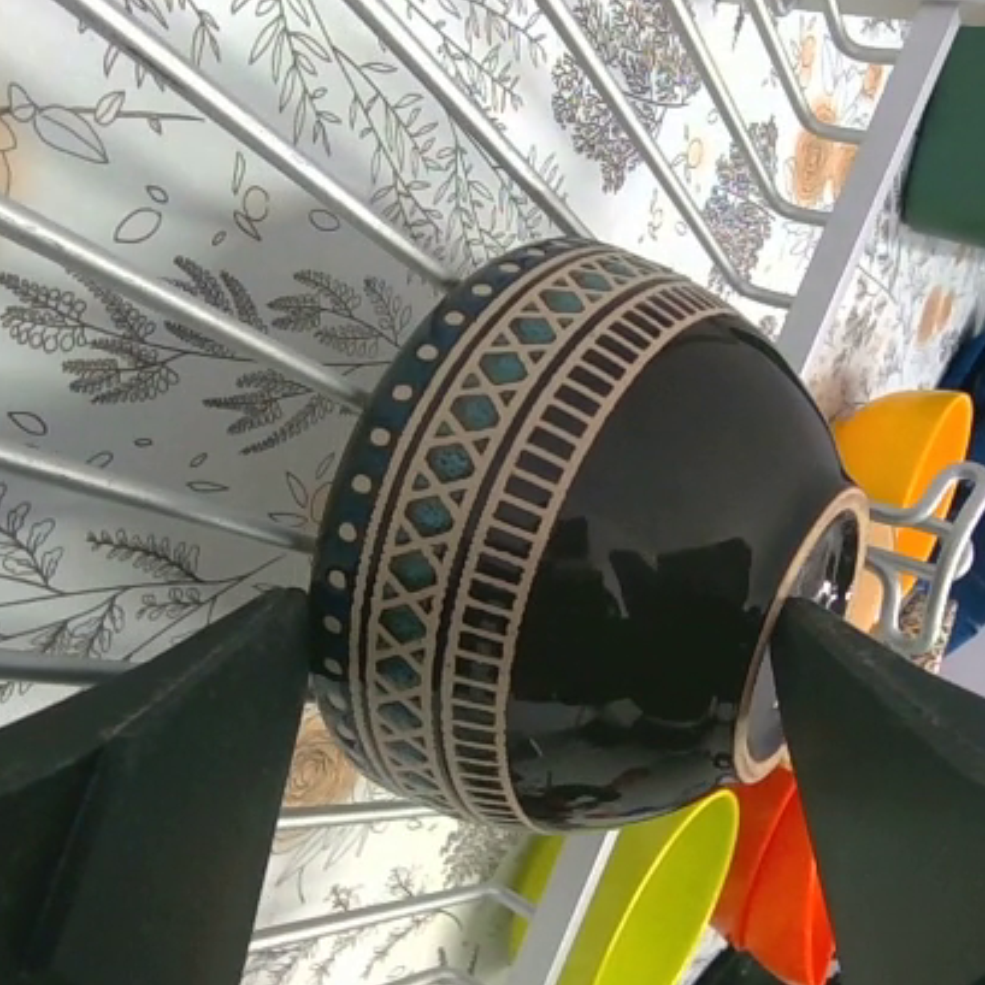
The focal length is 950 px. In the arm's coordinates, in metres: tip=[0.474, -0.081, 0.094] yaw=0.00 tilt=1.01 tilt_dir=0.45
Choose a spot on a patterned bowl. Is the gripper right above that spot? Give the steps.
Patterned bowl: at (591, 487)
Spot straight below the gripper: (538, 611)
Error right in the picture: about -0.007 m (as if seen from straight overhead; perspective puts the point's pixel right of the landing spot)
Error up in the picture: about 0.029 m
Picture right, in the arm's axes = (cos(yaw), sin(yaw)) = (cos(0.00), sin(0.00)) = (1.000, 0.000)
Picture up, in the arm's axes = (-sin(yaw), cos(yaw)) = (0.000, 1.000)
Move = error right * picture right + error up * picture up = -0.007 * (1.000, 0.000) + 0.029 * (0.000, 1.000) = (-0.007, 0.029) m
New position = tip + move = (0.474, -0.081) + (-0.007, 0.029) = (0.467, -0.052) m
Length of the move = sqrt((-0.007)^2 + 0.029^2) = 0.030 m
Lined up (within 0.02 m)? 0.030 >= 0.02, so no
